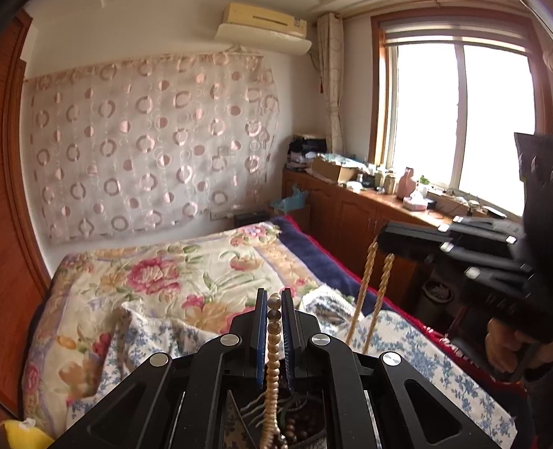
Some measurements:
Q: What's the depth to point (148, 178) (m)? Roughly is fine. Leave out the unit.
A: 1.7
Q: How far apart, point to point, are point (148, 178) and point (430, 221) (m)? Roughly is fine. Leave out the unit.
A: 2.0
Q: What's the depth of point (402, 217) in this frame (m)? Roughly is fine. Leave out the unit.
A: 1.3
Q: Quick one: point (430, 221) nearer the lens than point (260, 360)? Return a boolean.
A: False
